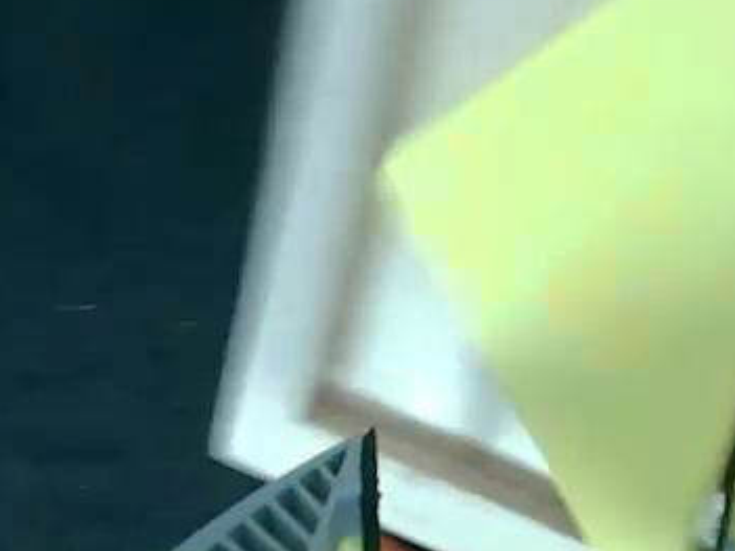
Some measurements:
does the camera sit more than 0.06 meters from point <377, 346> Yep
